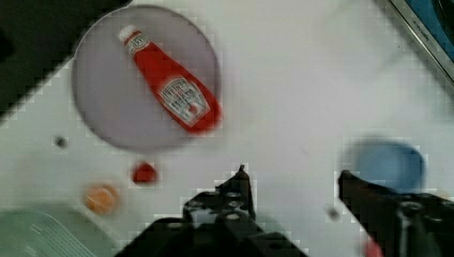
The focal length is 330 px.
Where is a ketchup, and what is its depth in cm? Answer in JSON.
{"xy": [169, 92], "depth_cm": 52.5}
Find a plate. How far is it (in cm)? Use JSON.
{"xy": [102, 112], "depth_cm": 54.9}
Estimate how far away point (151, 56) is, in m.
0.531
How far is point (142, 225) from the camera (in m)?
0.554
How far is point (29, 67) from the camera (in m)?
1.199
